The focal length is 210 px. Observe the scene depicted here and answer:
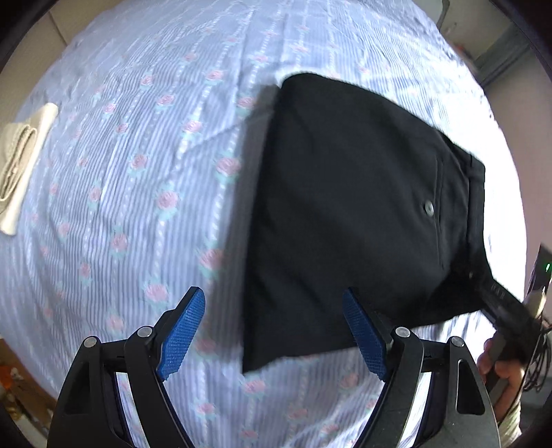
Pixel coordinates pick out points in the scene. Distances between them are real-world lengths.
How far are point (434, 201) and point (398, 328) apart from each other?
0.681ft

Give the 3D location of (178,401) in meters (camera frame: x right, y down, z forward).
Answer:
(-0.104, 0.187, 0.162)

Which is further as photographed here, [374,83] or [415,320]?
[374,83]

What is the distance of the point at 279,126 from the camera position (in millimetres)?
187

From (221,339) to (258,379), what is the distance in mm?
58

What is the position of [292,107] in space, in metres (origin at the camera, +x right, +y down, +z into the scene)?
(0.020, -0.127, 0.185)

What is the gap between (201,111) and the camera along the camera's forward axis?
195mm

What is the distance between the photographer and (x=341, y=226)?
18.3 cm

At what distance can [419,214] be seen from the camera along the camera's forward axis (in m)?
0.193

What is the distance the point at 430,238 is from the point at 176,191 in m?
0.273

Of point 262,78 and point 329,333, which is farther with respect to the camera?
point 262,78

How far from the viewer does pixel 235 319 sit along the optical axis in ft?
0.578

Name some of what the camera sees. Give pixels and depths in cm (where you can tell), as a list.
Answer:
- folded cream cloth (20,165)
- bed sheet (137,192): 18.0 cm
- black pants (351,206): 18.5 cm

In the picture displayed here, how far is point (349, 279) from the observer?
0.180 m

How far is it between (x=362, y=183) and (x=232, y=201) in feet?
0.407

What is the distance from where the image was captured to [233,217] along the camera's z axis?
0.185m

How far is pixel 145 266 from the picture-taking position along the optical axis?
0.173 m

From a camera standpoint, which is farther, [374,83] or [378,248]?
[374,83]
